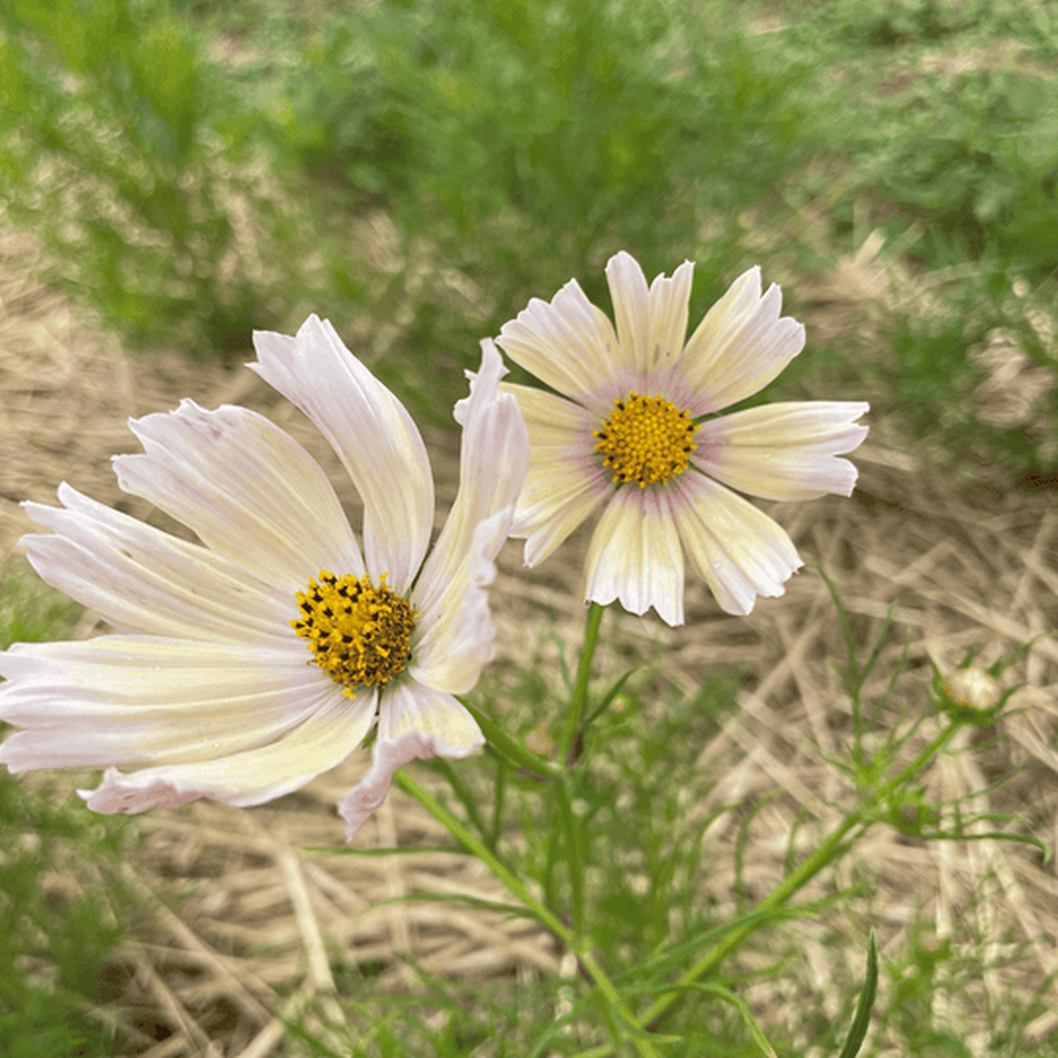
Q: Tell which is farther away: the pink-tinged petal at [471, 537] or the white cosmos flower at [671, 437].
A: the white cosmos flower
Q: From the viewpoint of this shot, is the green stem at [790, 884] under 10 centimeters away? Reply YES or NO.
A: NO
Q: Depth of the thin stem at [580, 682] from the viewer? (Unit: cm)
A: 19.8 centimeters
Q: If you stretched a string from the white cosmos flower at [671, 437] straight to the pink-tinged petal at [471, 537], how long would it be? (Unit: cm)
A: 4.6 centimeters
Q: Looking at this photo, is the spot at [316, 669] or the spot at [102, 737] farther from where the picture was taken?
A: the spot at [316, 669]
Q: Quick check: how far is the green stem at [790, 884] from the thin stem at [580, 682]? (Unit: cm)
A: 5.9 centimeters
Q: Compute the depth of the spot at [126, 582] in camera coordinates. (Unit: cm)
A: 18.4 centimeters
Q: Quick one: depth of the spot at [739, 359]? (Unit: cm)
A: 20.3 centimeters
